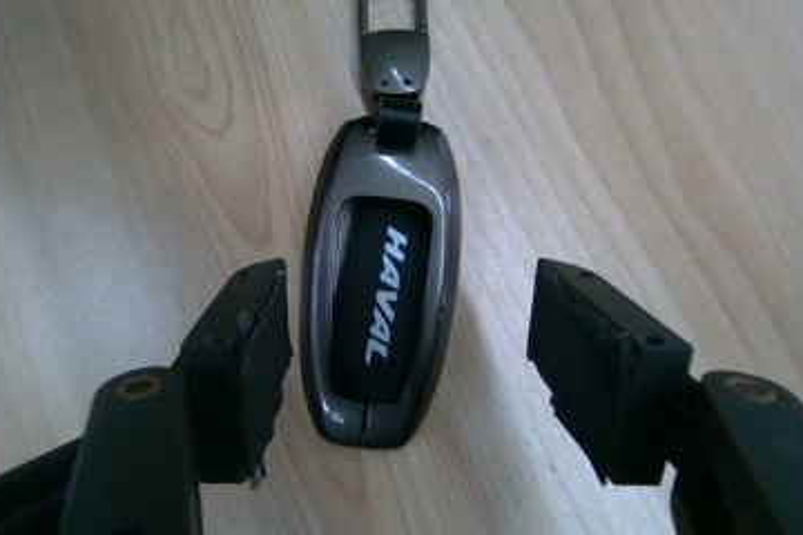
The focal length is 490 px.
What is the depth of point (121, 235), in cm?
14.8
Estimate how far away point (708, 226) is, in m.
0.143
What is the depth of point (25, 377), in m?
0.145
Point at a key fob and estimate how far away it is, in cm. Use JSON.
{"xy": [382, 246], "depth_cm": 13.2}
